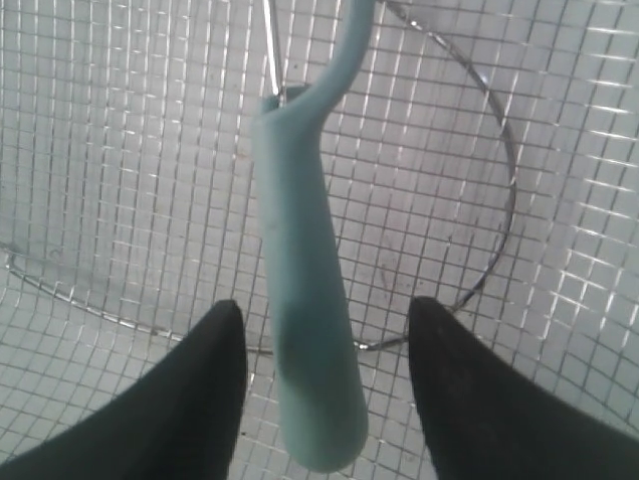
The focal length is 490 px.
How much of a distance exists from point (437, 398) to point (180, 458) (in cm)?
4.2

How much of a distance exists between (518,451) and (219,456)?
0.159ft

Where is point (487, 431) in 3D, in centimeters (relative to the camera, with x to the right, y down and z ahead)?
(2.2, 2.5, 6.8)

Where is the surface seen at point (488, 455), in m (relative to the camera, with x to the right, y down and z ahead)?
(0.021, 0.026, 0.062)

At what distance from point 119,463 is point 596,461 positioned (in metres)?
0.057

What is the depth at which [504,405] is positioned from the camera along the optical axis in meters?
0.074

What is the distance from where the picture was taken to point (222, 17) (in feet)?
0.519

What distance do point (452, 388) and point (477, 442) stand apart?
0.049 ft

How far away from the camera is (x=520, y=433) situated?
0.066 m

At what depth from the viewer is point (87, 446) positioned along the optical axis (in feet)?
0.218

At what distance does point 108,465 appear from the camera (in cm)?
6.2

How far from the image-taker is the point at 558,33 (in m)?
0.141

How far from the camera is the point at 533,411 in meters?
0.071

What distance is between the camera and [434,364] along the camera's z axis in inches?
3.53

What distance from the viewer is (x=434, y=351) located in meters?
0.093

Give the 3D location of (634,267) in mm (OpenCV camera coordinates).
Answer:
(99, 8, 158)
